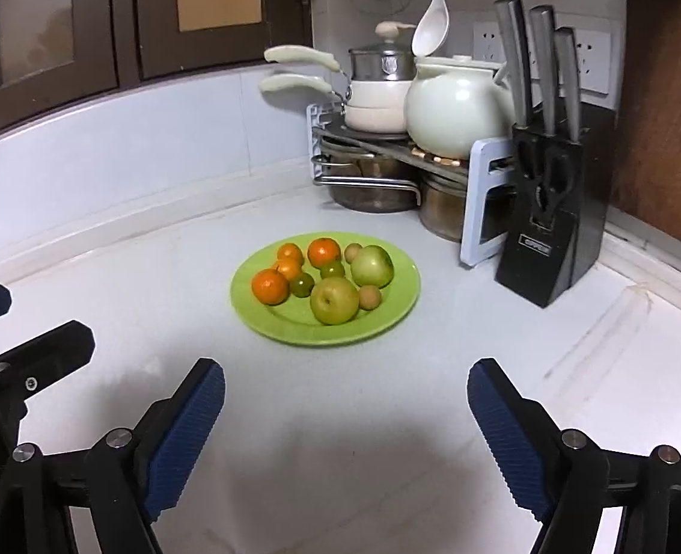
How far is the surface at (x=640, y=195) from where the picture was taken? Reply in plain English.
The surface at (x=640, y=195) lies at roughly 0.358 m from the camera.
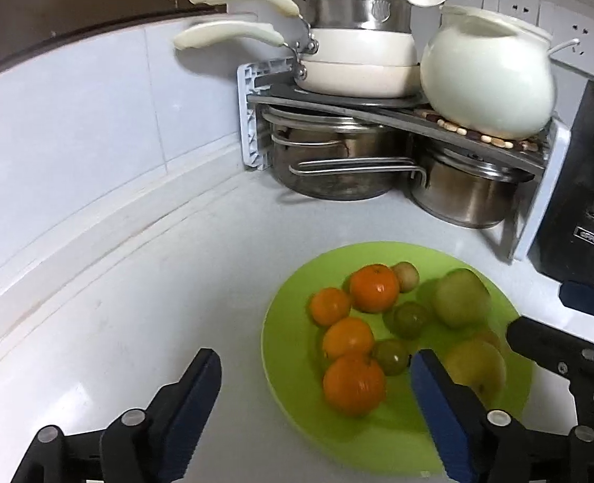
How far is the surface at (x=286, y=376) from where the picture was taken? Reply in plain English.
The surface at (x=286, y=376) lies at roughly 0.207 m from the camera.
